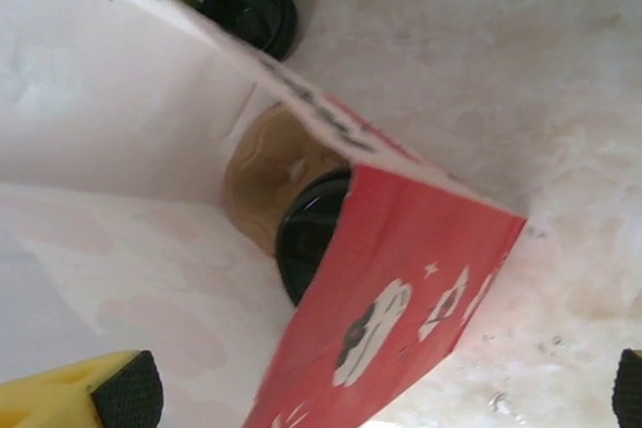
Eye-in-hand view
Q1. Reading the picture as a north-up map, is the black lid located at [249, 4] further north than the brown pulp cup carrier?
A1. Yes

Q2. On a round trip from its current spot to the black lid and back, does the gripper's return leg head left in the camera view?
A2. No

